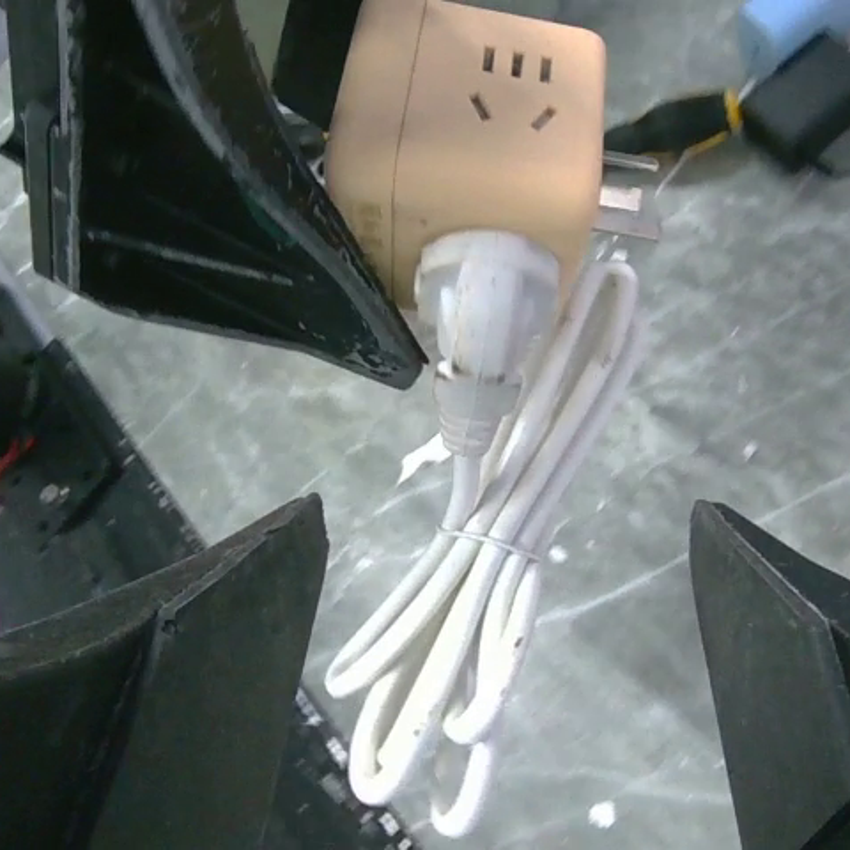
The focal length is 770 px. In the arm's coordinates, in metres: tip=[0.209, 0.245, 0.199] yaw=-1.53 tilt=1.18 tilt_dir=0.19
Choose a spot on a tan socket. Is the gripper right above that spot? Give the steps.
Tan socket: pixel (466, 133)
Where the gripper would land: (685, 587)
Offset right in the image ≈ -0.004 m
Offset up in the image ≈ 0.077 m
Image right, in the arm's axes = (cos(yaw), sin(yaw)) = (cos(-1.53), sin(-1.53)) = (0.041, -0.999)
Image up, in the arm's axes = (-sin(yaw), cos(yaw)) = (0.999, 0.041)
Move = offset right * image right + offset up * image up = -0.004 * (0.041, -0.999) + 0.077 * (0.999, 0.041) = (0.077, 0.007) m
Target = tip + move = (0.209, 0.245) + (0.077, 0.007) = (0.286, 0.252) m
Distance to move = sqrt(0.077^2 + 0.007^2) = 0.077 m
Lined up (within 0.02 m)? 0.077 >= 0.02, so no
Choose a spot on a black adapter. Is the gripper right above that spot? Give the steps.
Black adapter: pixel (815, 98)
Where the gripper would land: (685, 587)
Offset right in the image ≈ 0.071 m
Offset up in the image ≈ 0.199 m
Image right, in the arm's axes = (cos(yaw), sin(yaw)) = (cos(-1.53), sin(-1.53)) = (0.041, -0.999)
Image up, in the arm's axes = (-sin(yaw), cos(yaw)) = (0.999, 0.041)
Move = offset right * image right + offset up * image up = 0.071 * (0.041, -0.999) + 0.199 * (0.999, 0.041) = (0.202, -0.063) m
Target = tip + move = (0.209, 0.245) + (0.202, -0.063) = (0.411, 0.182) m
Distance to move = sqrt(0.202^2 + (-0.063)^2) = 0.212 m
Lined up (within 0.02 m)? 0.212 >= 0.02, so no
